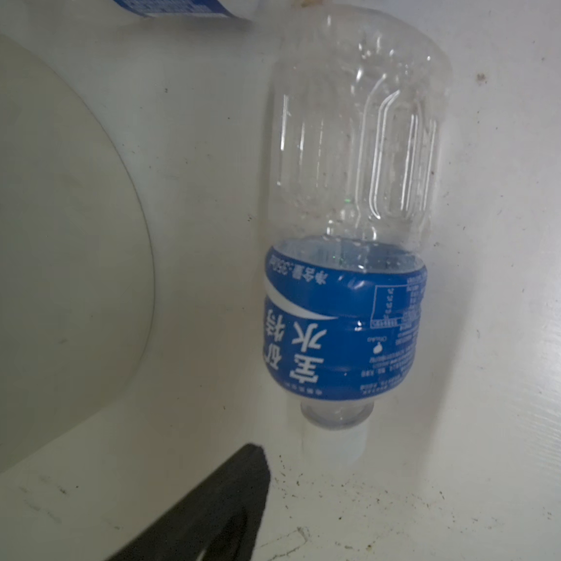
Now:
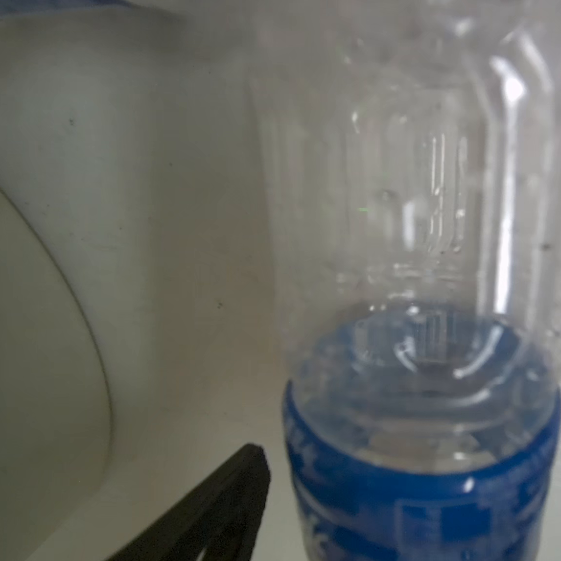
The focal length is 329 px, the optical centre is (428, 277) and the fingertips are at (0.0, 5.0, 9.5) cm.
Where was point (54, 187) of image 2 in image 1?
[145, 133]
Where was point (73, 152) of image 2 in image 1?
[163, 109]
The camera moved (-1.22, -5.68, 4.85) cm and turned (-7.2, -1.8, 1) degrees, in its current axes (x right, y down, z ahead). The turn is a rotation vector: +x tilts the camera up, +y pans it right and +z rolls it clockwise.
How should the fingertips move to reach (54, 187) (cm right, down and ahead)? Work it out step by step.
Match in image 1: (145, 133)
Lens distortion: small, but non-square pixels can throw off triangulation
Depth by eye ≈ 10.8 cm
Right of the camera ≈ -12.3 cm
Down from the camera ≈ -2.8 cm
Offset = (right, down, depth) − fingertips = (-12.3, -2.8, 10.8) − (0.0, 5.0, 9.5) = (-12.3, -7.8, 1.3) cm
Between the fingers? no
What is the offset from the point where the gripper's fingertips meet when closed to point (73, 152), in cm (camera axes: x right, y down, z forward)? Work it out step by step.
Match in image 1: (163, 109)
Lens distortion: small, but non-square pixels can throw off triangulation
Depth by eye ≈ 10.4 cm
Right of the camera ≈ -11.3 cm
Down from the camera ≈ -3.7 cm
Offset = (right, down, depth) − fingertips = (-11.3, -3.7, 10.4) − (0.0, 5.0, 9.5) = (-11.3, -8.7, 0.9) cm
Between the fingers? no
